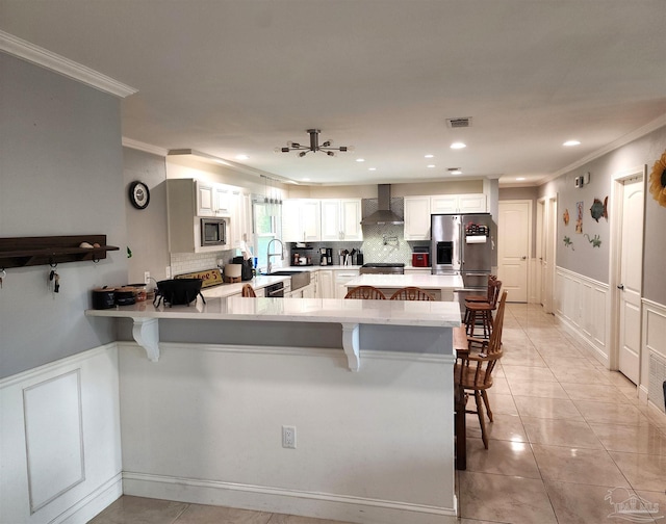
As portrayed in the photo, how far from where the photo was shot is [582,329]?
6.09 meters

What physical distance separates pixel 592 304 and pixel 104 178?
18.3 ft

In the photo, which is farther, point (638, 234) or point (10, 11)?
point (638, 234)

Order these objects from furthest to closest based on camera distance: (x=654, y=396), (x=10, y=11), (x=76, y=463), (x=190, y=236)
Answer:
(x=190, y=236) > (x=654, y=396) > (x=76, y=463) > (x=10, y=11)

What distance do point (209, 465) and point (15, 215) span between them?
1712 mm

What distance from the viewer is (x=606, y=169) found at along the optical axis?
513 centimetres

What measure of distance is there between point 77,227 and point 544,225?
831cm

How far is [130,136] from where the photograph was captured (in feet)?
13.5

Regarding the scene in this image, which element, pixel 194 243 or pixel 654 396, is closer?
pixel 654 396

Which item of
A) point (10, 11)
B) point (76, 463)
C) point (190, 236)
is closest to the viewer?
point (10, 11)

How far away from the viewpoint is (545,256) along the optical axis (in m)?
8.78

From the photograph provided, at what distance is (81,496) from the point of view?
2.48 meters

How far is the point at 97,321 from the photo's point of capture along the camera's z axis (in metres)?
2.63

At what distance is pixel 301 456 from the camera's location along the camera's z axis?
2.55 meters

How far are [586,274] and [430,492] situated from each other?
4.61 meters

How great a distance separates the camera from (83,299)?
2.52 m

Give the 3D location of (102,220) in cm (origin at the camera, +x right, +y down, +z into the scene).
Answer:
(-135, -24, 263)

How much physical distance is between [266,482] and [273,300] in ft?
3.45

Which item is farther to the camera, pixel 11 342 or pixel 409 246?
pixel 409 246

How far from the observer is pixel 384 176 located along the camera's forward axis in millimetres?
7406

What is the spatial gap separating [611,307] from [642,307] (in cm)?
82

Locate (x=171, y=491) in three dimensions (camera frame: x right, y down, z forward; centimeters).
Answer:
(-97, 138, 271)

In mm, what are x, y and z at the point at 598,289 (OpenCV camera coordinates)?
(3181, 330, 5387)
